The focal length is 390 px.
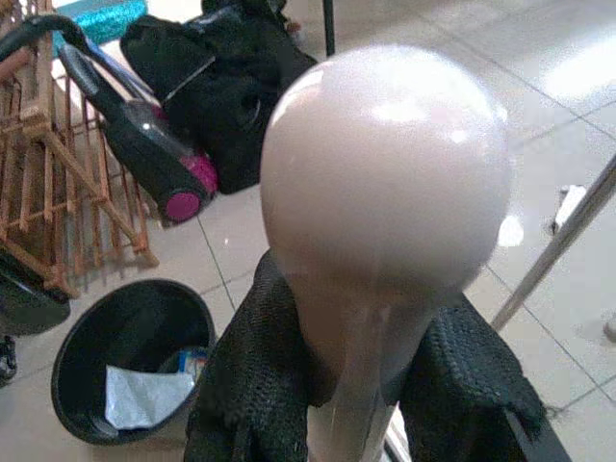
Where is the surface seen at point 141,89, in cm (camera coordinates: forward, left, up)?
(90.9, 39.5, 32.8)

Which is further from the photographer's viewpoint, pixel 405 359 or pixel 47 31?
pixel 47 31

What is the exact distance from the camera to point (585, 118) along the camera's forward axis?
43.06 inches

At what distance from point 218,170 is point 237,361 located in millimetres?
1002

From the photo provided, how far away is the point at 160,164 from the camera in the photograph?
2.976ft

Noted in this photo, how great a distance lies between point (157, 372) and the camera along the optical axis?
0.781 meters

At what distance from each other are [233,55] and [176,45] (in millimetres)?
130

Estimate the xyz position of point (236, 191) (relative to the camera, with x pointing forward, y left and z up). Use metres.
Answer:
(1.076, 0.205, 0.110)

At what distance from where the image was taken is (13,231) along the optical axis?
77.1 centimetres

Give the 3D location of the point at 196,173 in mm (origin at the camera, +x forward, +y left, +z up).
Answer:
(963, 280, 141)

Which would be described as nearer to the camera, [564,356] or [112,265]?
[564,356]

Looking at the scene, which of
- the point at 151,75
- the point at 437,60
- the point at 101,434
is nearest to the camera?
the point at 437,60

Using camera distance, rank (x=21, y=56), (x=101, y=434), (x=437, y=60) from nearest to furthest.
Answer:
(x=437, y=60) < (x=101, y=434) < (x=21, y=56)

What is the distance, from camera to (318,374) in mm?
67

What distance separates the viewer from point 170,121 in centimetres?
90.5

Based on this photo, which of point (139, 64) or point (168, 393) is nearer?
point (168, 393)

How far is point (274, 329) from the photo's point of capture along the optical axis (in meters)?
0.062

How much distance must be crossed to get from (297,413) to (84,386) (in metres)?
0.692

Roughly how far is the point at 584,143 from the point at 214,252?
1006 millimetres

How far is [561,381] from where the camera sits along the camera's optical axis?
725 millimetres

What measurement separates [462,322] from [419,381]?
0.039 ft

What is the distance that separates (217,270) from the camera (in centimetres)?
94.0

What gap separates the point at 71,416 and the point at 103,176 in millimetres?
454
